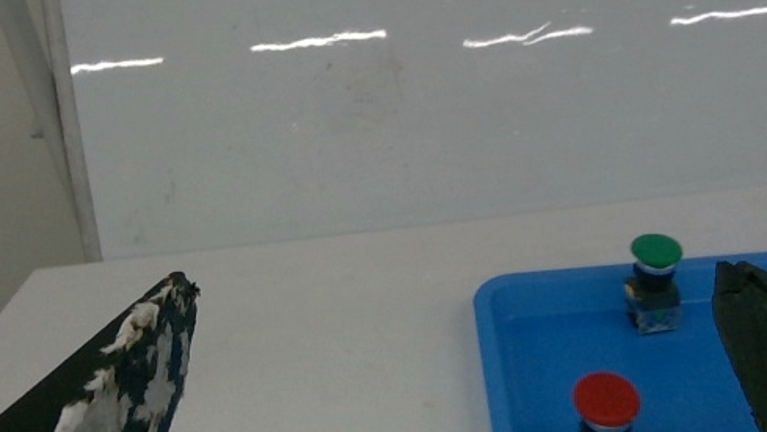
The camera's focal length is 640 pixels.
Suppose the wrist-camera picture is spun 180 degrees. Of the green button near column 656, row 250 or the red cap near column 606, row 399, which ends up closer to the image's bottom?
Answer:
the green button
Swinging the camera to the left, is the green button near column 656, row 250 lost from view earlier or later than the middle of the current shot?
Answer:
earlier
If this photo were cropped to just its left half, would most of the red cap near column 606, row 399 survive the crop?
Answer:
no
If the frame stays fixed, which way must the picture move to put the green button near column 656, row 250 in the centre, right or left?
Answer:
left
